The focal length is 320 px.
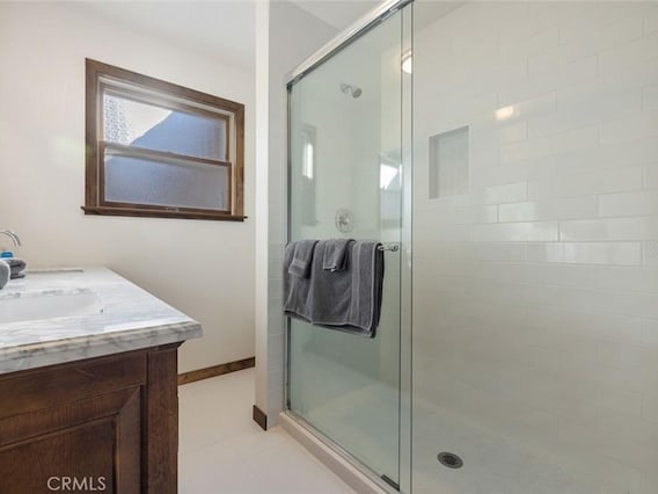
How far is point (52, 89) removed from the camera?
167cm

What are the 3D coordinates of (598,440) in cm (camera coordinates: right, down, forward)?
(111, 80, 137)

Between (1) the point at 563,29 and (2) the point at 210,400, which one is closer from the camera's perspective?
(1) the point at 563,29

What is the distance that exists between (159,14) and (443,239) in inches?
82.1

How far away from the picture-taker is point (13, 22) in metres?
1.55

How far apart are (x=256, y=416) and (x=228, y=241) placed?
46.7 inches

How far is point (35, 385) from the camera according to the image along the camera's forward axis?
0.46 m

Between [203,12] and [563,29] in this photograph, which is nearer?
[563,29]

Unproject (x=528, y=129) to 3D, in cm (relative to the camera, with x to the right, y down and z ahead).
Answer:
(96, -57, 158)

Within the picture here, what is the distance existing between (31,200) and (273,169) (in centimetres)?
129

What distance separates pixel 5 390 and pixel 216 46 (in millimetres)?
2260

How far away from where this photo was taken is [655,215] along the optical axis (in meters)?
1.24

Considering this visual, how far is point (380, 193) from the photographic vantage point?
4.59 ft

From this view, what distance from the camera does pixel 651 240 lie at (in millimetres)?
1250

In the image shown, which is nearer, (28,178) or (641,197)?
(641,197)

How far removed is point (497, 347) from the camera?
5.52ft

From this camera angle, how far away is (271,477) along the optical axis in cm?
132

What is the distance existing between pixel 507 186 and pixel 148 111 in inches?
86.2

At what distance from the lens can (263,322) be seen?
1.72 m

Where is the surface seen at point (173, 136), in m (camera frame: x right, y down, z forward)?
(-1.06, -0.75, 2.11)

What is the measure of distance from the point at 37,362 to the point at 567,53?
2.07 meters
